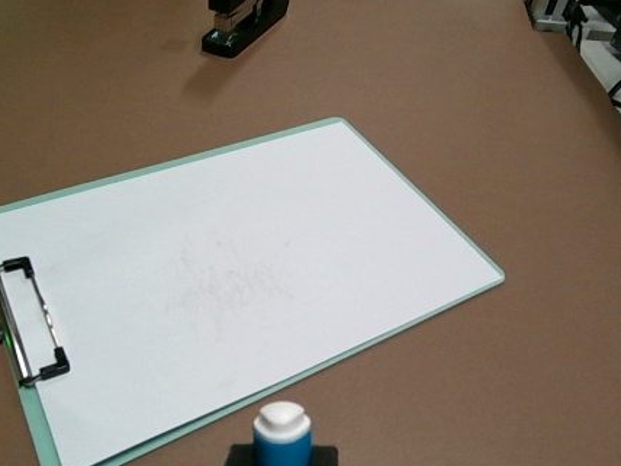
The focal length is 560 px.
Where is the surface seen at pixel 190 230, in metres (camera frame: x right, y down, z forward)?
(-0.084, -0.001, 0.400)

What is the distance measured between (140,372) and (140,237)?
11.0 centimetres

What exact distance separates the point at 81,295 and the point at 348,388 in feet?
0.574

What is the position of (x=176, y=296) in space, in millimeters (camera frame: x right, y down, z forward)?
(-85, 41, 355)

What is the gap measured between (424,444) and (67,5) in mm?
605

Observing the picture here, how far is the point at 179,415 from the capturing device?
295mm

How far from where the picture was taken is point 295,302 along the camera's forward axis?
35.9 centimetres

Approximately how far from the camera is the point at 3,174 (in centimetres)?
43.1

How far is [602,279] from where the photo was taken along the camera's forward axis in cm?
40.0

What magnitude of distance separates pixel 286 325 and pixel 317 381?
41 millimetres

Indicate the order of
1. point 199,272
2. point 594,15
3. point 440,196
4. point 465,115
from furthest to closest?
point 594,15 > point 465,115 > point 440,196 > point 199,272

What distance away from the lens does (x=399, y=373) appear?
32.9 cm

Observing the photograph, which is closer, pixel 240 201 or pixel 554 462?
pixel 554 462

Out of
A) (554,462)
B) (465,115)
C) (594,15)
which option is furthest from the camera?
(594,15)

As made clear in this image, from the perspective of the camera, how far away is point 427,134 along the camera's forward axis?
0.516 meters

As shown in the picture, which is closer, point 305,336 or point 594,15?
point 305,336

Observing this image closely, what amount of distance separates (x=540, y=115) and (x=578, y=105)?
54 millimetres

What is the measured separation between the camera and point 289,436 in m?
0.139

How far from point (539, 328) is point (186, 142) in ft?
1.020

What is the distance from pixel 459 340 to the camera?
350 mm

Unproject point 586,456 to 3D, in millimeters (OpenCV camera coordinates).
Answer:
(154, 124, 298)

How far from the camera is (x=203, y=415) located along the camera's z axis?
0.299 metres

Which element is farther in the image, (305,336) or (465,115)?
(465,115)
